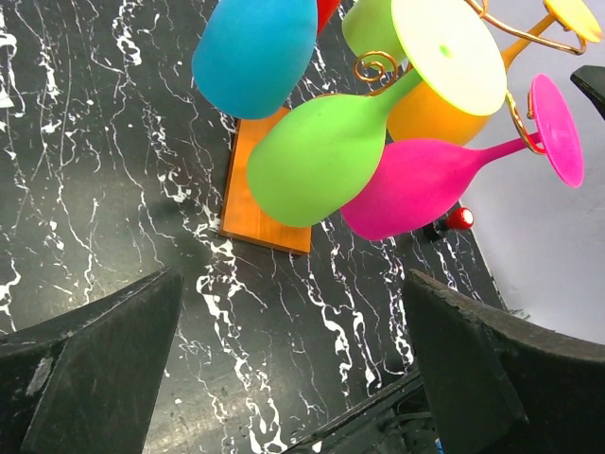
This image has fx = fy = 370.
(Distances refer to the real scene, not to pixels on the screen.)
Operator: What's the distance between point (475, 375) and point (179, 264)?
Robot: Estimated: 0.372 m.
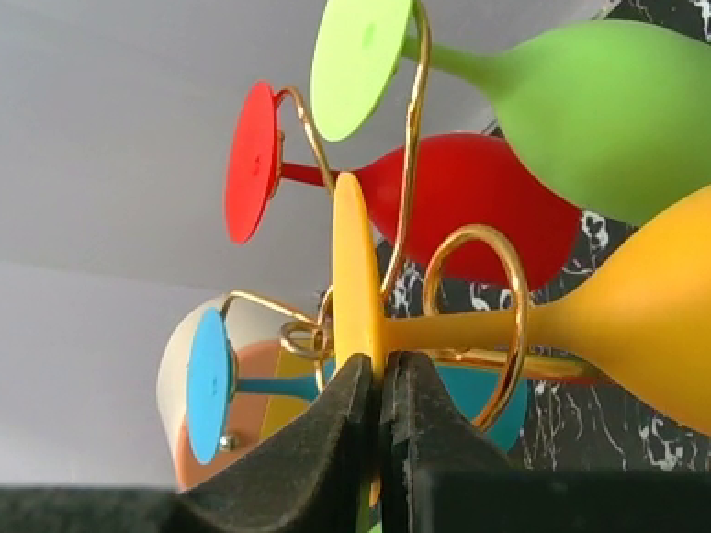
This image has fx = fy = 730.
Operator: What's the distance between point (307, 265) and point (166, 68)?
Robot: Estimated: 0.402 m.
